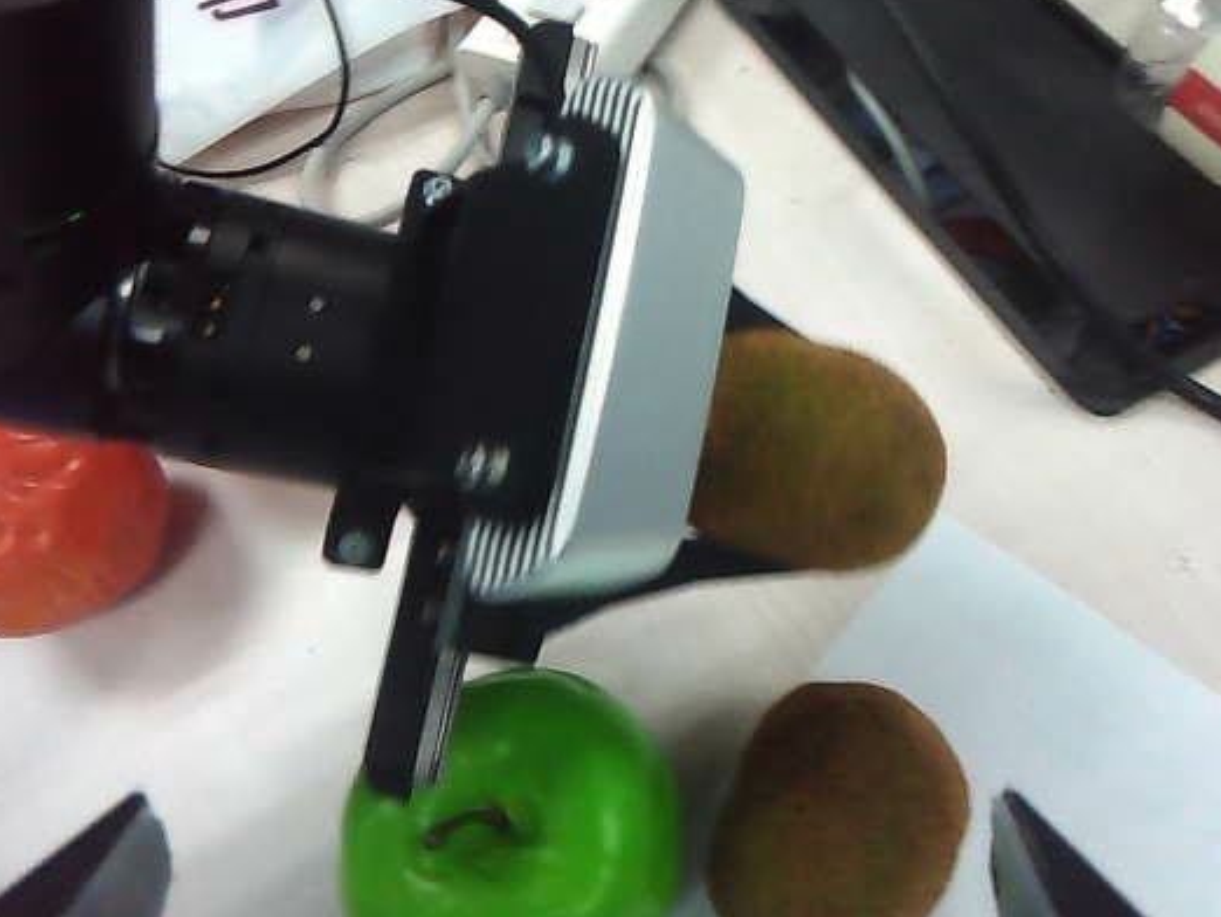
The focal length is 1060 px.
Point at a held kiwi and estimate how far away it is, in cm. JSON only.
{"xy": [815, 450], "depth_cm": 21.8}
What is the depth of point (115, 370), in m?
0.191
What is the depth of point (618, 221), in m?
0.139
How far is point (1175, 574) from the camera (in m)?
0.314
